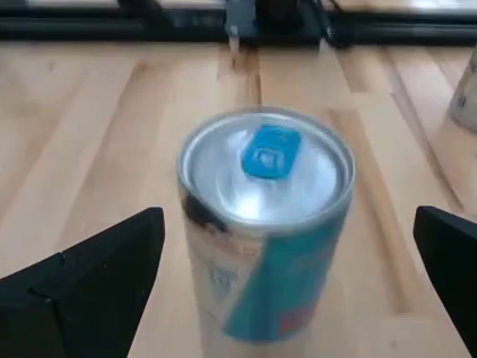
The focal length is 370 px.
1. What lateral offset separates the can seen at 266,167 from the gripper's fingertips in cm? Use signs: + is right.
-0.9
2. Homework: in the wrist camera image, how far above or below the gripper axis is the can seen at 266,167 in cm? Use signs: + is up.
1.6
